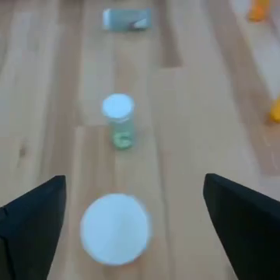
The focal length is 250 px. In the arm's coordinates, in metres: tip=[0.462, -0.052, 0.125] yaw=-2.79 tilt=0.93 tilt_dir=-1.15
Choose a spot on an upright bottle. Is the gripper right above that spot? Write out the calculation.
Upright bottle: at (115, 228)
Where the gripper would land: (136, 226)
Error right in the image ~ -0.014 m
Error up in the image ~ 0.000 m
Image right, in the arm's axes = (cos(yaw), sin(yaw)) = (cos(-2.79), sin(-2.79)) = (-0.939, -0.344)
Image up, in the arm's axes = (-sin(yaw), cos(yaw)) = (0.344, -0.939)
Move = error right * image right + error up * image up = -0.014 * (-0.939, -0.344) + 0.000 * (0.344, -0.939) = (0.013, 0.005) m
Target = tip + move = (0.462, -0.052) + (0.013, 0.005) = (0.475, -0.047) m
Length of the move = sqrt(0.013**2 + 0.005**2) = 0.014 m
Lined up (within 0.02 m)? 0.014 < 0.02, so yes
